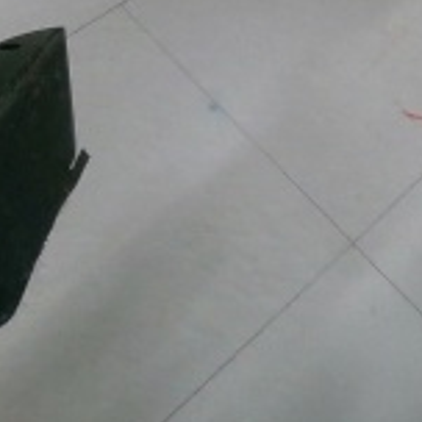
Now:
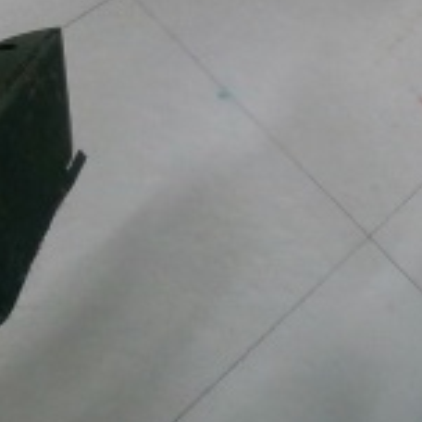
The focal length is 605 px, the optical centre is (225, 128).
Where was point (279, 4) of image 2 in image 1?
[267, 19]
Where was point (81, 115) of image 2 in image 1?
[76, 126]
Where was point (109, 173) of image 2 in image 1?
[103, 182]
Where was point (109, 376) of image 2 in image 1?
[102, 377]
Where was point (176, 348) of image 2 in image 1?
[166, 350]
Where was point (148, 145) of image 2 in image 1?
[141, 155]
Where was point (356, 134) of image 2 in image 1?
[341, 145]
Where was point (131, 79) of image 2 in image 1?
[125, 91]
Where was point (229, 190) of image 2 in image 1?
[218, 198]
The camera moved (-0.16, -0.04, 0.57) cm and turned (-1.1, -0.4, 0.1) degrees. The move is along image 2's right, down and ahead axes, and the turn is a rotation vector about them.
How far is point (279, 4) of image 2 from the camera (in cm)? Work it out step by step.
Match in image 1: (267, 19)
Lens distortion: small
Without the rotation = (267, 19) rotated by (1.1, 0.4, -0.1) degrees = (271, 7)
Disparity in x = 271 − 279 = -8 px, too small to triangulate
Estimated depth ≈ 16.9 cm
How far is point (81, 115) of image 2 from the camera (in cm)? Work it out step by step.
Match in image 1: (76, 126)
Lens distortion: small
Without the rotation = (76, 126) rotated by (1.1, 0.4, -0.1) degrees = (80, 115)
Disparity in x = 80 − 81 = -1 px, too small to triangulate
Estimated depth ≈ 14.9 cm
